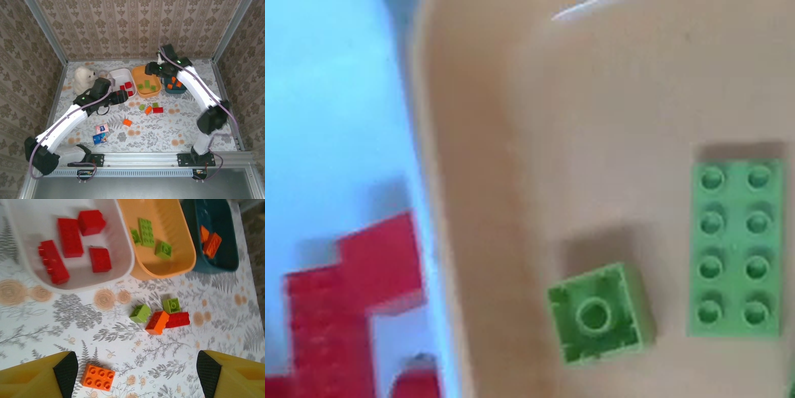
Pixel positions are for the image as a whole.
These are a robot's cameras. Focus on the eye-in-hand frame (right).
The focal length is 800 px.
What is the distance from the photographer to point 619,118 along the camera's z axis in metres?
0.320

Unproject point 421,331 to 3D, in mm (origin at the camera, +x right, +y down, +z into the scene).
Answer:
(-46, 57, 336)

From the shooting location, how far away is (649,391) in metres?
0.297

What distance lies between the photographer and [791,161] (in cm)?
29.5

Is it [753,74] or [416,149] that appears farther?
[753,74]

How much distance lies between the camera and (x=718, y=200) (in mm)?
292

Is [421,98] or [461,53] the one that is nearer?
[421,98]

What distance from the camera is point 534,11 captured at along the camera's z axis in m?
0.325

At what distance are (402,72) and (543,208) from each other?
0.260ft

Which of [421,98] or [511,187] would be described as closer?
[421,98]

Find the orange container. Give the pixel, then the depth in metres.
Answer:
(657, 1), 0.322 metres

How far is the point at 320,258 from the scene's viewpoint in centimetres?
36.1

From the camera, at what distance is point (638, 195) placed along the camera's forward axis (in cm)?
31.2

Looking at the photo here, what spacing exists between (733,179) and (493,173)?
8.9 centimetres

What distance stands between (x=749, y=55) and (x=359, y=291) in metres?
0.175

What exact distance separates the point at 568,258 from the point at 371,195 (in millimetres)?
99

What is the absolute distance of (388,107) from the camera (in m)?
0.360

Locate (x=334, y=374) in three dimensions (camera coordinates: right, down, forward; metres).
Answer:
(-0.083, 0.074, 0.327)
